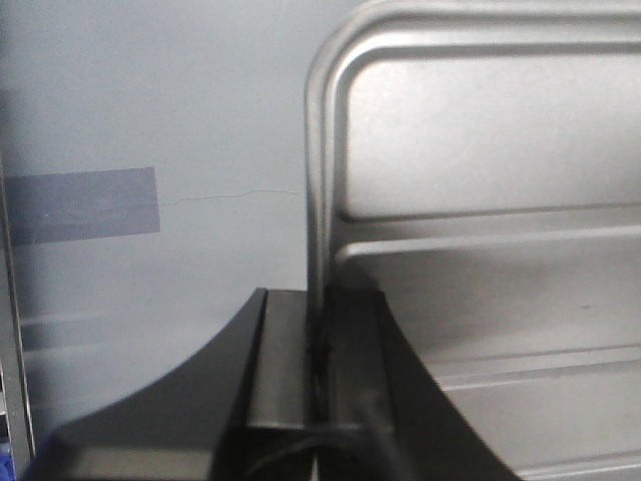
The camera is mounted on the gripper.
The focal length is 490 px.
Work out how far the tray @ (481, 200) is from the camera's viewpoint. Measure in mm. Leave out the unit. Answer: 116
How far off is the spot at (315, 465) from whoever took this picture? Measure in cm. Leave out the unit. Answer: 8.1
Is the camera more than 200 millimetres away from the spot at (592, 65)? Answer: no
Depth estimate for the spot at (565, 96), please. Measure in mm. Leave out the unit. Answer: 112
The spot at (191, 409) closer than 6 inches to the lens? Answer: yes
